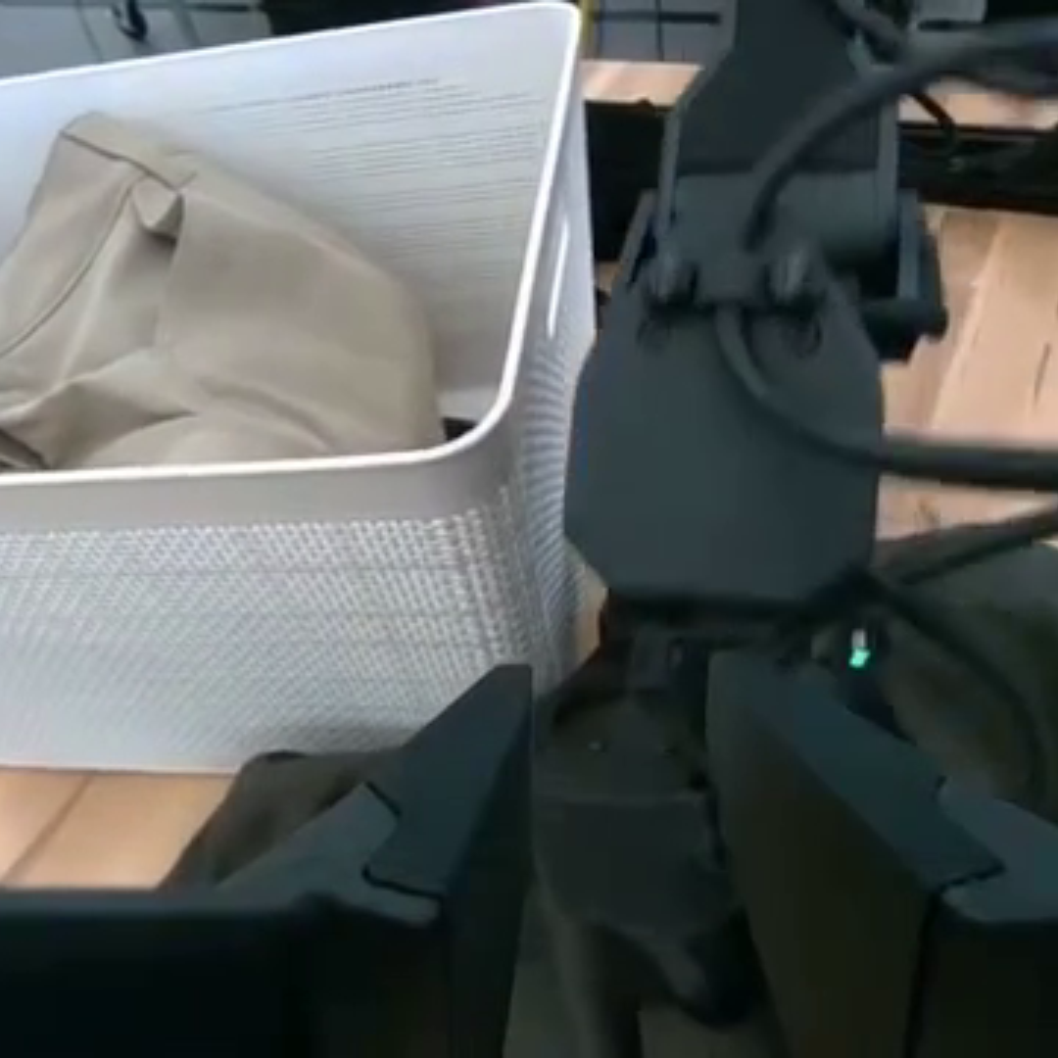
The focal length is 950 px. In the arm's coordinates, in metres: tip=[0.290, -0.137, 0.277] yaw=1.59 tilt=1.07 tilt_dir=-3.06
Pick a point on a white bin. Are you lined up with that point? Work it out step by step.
White bin: pixel (166, 559)
Where the gripper would land if lowered vertically: below the image
Error right in the image ≈ -0.137 m
Error up in the image ≈ 0.133 m
Image right, in the arm's axes = (cos(yaw), sin(yaw)) = (cos(1.59), sin(1.59)) = (-0.019, 1.000)
Image up, in the arm's axes = (-sin(yaw), cos(yaw)) = (-1.000, -0.019)
Move = error right × image right + error up × image up = -0.137 × (-0.019, 1.000) + 0.133 × (-1.000, -0.019) = (-0.130, -0.140) m
Goal = tip + move = (0.290, -0.137) + (-0.130, -0.140) = (0.160, -0.277) m
Length of the move = √((-0.130)² + (-0.140)²) = 0.191 m
Lined up (within 0.02 m)? 0.191 ≥ 0.02, so no
